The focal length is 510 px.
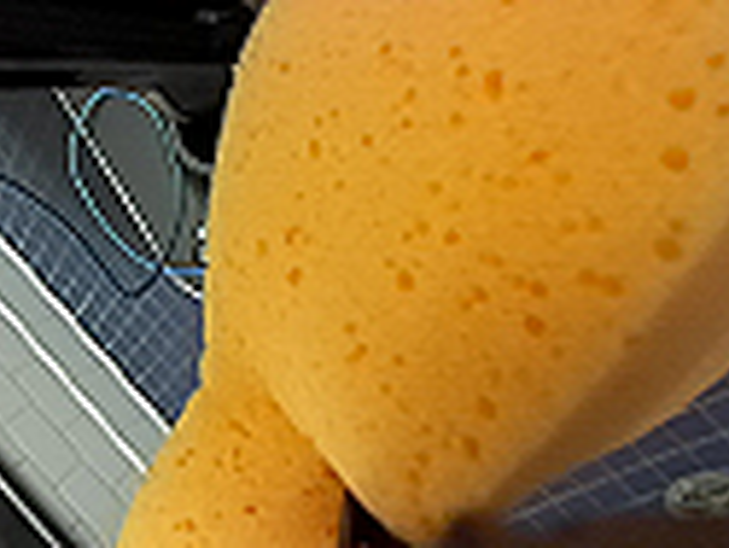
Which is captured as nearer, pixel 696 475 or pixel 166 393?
pixel 696 475

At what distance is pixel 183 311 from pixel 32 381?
36.2 centimetres

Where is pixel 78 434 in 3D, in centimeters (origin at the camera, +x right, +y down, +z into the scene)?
(-55.9, 31.5, 93.7)

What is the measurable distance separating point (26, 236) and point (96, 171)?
25.5cm

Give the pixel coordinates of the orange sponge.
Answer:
(457, 247)

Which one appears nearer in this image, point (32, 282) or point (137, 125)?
point (137, 125)

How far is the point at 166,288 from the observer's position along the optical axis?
87.7cm

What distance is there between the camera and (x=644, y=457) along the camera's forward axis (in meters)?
0.691

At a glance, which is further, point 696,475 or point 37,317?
point 37,317

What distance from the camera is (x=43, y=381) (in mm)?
940

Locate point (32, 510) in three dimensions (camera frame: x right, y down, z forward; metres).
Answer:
(-0.593, 0.424, 0.842)

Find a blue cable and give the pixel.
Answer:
(125, 177)

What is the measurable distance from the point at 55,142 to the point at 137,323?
1.180 feet

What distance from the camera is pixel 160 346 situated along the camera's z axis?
946 mm

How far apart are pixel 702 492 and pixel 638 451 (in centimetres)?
8.5

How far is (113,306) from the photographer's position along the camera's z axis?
951mm

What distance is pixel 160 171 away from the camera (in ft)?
1.591

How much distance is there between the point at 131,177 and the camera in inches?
19.89

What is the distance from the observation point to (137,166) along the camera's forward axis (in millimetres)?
495
